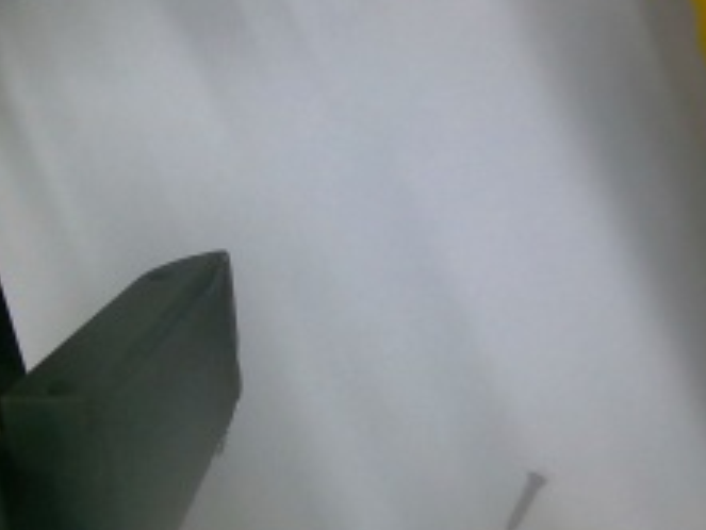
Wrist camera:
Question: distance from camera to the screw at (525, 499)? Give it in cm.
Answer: 26.4 centimetres

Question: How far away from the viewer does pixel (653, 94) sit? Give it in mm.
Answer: 267 millimetres

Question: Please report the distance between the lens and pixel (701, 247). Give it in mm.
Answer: 260 millimetres

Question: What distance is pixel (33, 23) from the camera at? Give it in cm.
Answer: 30.7 centimetres

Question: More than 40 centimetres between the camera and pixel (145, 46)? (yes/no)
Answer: No

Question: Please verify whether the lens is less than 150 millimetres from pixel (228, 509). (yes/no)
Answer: No

